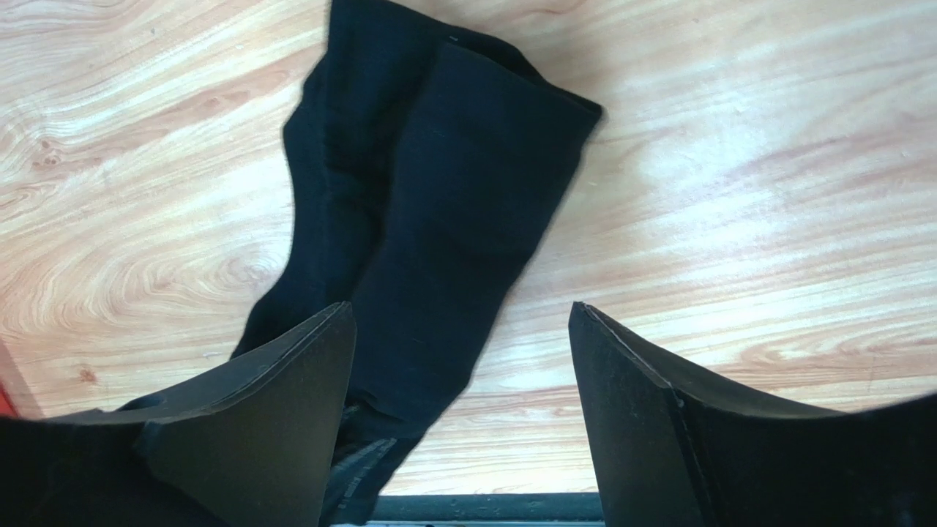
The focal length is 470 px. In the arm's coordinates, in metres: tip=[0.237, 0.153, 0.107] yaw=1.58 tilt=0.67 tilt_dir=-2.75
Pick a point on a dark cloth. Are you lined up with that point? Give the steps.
Dark cloth: at (434, 136)
Where the gripper would land, going straight down: (509, 257)
Error right in the picture ≈ -0.031 m
Error up in the picture ≈ 0.054 m
Picture right, in the arm's axes = (cos(yaw), sin(yaw)) = (cos(1.58), sin(1.58)) = (-0.009, 1.000)
Picture up, in the arm's axes = (-sin(yaw), cos(yaw)) = (-1.000, -0.009)
Move = error right · picture right + error up · picture up = -0.031 · (-0.009, 1.000) + 0.054 · (-1.000, -0.009) = (-0.054, -0.031) m
Goal = tip + move = (0.237, 0.153) + (-0.054, -0.031) = (0.183, 0.122) m
Length of the move = √((-0.054)² + (-0.031)²) = 0.062 m
Lined up (within 0.02 m)? 0.062 ≥ 0.02, so no
